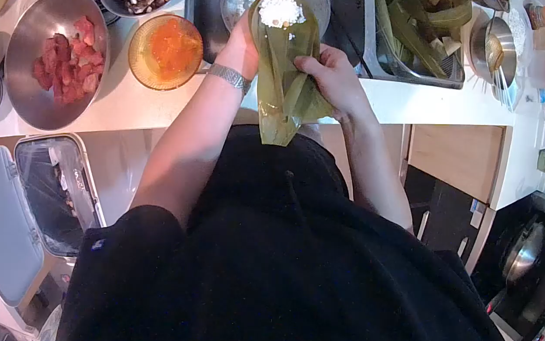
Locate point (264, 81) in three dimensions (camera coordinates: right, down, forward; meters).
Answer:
(-0.010, -0.106, 0.306)

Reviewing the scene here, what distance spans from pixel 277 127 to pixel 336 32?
0.42 m

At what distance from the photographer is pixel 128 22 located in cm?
39.3

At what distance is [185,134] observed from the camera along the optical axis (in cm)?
30.6

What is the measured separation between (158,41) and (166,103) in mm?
121

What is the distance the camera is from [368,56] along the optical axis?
547 millimetres

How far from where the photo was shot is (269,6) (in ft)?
1.06

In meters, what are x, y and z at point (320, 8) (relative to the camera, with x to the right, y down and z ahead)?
(0.122, -0.401, 0.571)

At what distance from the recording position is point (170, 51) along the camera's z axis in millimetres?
401

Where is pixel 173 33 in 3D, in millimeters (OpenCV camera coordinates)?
(-167, -223, 380)

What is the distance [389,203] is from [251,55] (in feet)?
0.91

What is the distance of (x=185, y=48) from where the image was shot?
407 millimetres

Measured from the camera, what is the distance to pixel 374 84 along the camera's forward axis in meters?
0.55

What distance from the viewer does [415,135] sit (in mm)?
1395

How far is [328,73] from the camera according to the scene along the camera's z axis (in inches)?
12.21
